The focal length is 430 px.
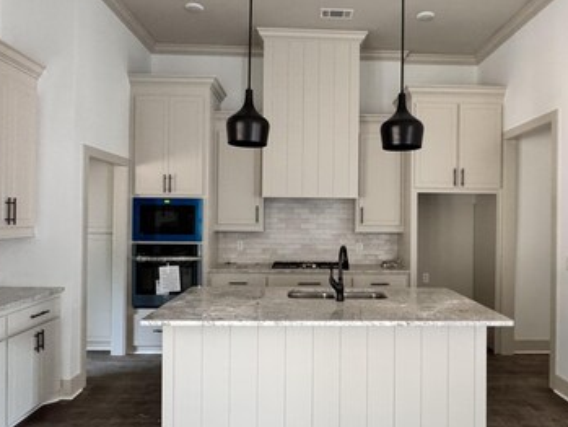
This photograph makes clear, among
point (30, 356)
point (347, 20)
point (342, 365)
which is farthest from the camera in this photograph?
point (347, 20)

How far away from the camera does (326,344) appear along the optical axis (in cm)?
259

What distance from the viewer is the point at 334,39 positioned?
4.52 meters

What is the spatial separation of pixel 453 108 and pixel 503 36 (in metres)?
0.87

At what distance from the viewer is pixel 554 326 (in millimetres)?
3448

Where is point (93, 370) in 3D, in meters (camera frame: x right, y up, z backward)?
(-1.76, -1.47, -4.16)

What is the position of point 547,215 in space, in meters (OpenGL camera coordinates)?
(2.83, -0.03, -4.41)

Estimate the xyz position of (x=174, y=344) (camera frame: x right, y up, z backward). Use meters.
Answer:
(-0.63, -0.78, -2.61)

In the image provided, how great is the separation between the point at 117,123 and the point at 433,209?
358 centimetres

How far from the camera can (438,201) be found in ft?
16.7

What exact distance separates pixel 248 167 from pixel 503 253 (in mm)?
2877

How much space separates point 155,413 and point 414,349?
197 cm

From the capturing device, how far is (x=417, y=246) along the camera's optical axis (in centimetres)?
495

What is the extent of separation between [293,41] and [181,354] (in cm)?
333

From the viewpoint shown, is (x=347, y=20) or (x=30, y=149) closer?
(x=30, y=149)

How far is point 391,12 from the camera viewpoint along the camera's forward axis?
4105 millimetres

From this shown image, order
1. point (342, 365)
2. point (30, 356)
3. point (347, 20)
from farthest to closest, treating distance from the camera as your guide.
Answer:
point (347, 20)
point (30, 356)
point (342, 365)

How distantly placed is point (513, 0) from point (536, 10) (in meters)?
0.22

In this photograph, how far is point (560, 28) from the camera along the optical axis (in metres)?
3.43

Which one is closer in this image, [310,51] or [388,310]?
[388,310]

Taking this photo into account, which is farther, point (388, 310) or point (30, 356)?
point (30, 356)

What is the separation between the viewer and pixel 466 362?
8.37ft

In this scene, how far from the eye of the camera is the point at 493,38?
4529mm
